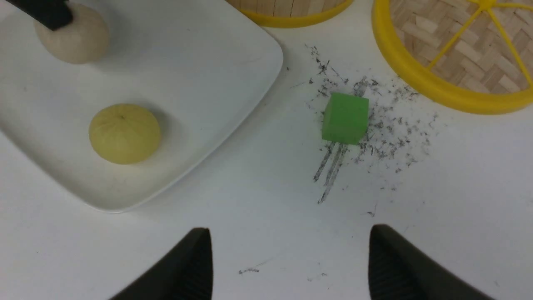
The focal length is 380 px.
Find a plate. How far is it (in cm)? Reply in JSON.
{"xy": [189, 66], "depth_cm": 38.3}
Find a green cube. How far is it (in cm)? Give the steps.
Pixel: (344, 125)
Endpoints: (342, 142), (350, 95)
Span in pixels = sqrt((350 - 342)**2 + (142 - 95)**2) = 48 px
Physical span ~ 4.5 cm
Distance = focal length * physical span / span in pixels = 380 * 4.5 / 48 = 35.6 cm
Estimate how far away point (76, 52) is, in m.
0.343
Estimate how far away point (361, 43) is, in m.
0.423
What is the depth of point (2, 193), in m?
0.322
